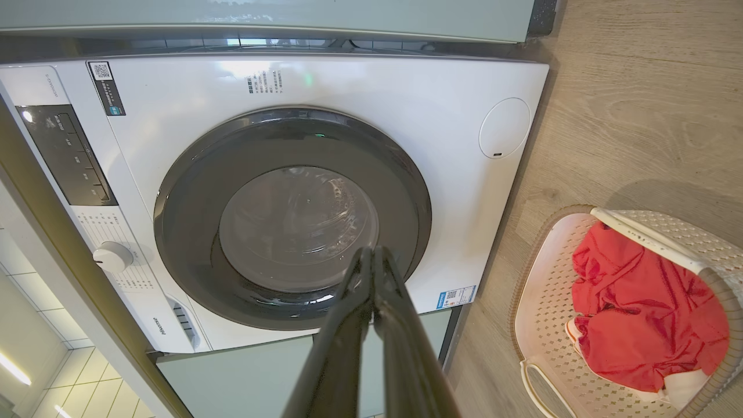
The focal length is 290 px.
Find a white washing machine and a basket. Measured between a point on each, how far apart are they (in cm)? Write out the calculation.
White washing machine: at (238, 164), depth ≈ 43.2 cm
Basket: at (592, 396), depth ≈ 39.5 cm
Difference across the image ≈ 61.7 cm
Depth difference = 43.2 − 39.5 = 3.7 cm
Straight-line distance = √(difference across the image² + depth difference²) = √(61.7² + 3.7²) = 61.8 cm
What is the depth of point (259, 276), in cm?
58.4
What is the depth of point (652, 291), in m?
0.34
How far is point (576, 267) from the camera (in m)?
0.43
